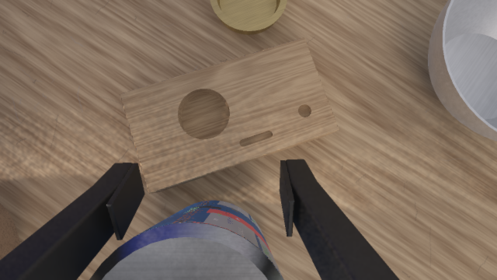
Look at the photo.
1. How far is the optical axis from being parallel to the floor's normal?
Around 8 degrees.
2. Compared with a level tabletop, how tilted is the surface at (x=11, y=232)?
Around 74 degrees.
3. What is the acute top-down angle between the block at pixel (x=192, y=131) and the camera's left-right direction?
Around 19 degrees.
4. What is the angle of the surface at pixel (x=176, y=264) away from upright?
Around 90 degrees.
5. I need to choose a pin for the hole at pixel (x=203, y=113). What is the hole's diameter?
Around 0.033 meters.
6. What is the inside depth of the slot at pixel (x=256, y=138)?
Around 0.004 meters.
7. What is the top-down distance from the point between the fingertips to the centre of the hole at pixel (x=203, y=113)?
Around 0.042 meters.
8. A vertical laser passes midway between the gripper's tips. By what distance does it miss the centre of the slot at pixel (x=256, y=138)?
Around 0.034 meters.
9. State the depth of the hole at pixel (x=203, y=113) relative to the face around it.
Around 0.014 meters.
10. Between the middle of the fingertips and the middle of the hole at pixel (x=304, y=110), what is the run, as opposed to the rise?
Around 0.070 meters.
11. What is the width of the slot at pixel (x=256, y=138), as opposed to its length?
Around 0.005 meters.
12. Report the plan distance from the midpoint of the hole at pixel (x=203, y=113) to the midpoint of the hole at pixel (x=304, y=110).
Around 0.065 meters.
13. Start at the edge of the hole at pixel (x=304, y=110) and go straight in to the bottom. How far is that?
Around 0.004 meters.
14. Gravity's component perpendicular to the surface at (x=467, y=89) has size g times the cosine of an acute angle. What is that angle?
Around 0 degrees.
